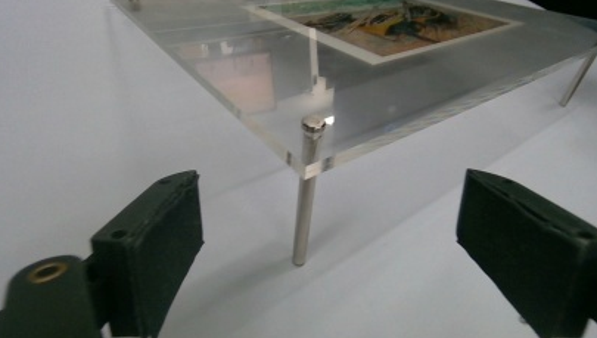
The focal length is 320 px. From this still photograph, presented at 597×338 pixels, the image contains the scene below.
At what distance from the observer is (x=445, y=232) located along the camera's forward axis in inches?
6.70

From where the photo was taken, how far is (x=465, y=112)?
0.248m

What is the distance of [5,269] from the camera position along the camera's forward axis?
0.120 metres

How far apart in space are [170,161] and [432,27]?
0.200 m

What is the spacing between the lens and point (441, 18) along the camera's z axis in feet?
0.820

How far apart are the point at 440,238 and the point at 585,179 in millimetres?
141

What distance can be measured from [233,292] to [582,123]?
0.317m

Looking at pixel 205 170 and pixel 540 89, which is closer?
pixel 205 170

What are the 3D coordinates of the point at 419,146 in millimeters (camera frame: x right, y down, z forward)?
(80, -15, 211)

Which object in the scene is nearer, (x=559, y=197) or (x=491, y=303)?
(x=491, y=303)

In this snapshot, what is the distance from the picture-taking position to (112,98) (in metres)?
0.187

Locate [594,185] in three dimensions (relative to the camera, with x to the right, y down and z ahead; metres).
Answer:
(0.204, 0.011, 0.221)

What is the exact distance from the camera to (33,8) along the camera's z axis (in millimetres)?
227

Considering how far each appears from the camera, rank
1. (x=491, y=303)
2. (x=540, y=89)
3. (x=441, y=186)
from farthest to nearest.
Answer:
(x=540, y=89)
(x=441, y=186)
(x=491, y=303)

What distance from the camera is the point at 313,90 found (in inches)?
5.43

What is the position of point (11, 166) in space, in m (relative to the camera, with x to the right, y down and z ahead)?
(-0.134, -0.001, 0.147)

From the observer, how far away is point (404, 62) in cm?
17.1

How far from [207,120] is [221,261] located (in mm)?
89

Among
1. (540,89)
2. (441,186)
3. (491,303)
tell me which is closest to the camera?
(491,303)

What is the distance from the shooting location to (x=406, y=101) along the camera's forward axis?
0.137 m

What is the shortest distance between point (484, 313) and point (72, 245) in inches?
7.16

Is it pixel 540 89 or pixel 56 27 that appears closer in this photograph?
pixel 56 27

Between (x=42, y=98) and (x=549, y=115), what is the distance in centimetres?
36.8
